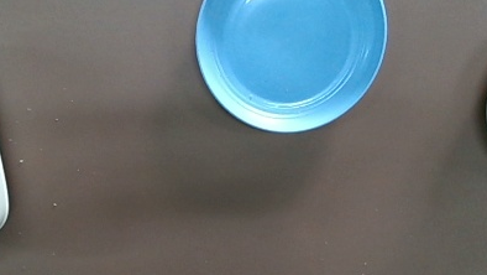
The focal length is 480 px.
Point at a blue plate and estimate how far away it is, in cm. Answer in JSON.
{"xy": [292, 21], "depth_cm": 50.8}
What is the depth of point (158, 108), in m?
0.540
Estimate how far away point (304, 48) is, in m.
0.517
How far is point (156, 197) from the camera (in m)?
0.574
